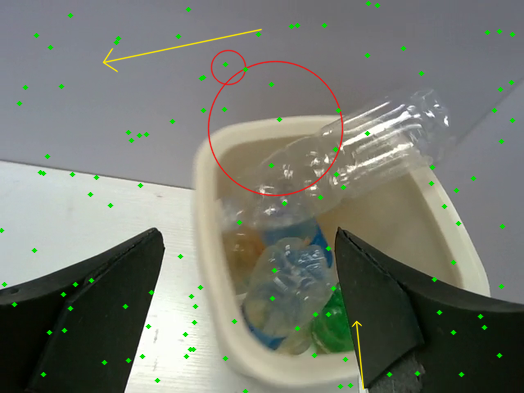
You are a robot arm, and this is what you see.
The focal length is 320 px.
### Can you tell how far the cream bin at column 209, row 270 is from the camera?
I'd estimate 20.5 cm.

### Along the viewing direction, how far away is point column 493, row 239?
Point column 493, row 239 sits about 33.9 cm away.

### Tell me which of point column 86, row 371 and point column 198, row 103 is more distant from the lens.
It's point column 198, row 103.

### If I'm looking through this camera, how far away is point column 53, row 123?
I'd say 43.3 cm.

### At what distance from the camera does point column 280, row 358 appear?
19.1 cm or so.

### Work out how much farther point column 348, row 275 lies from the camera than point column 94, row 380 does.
It's 3.8 cm deeper.

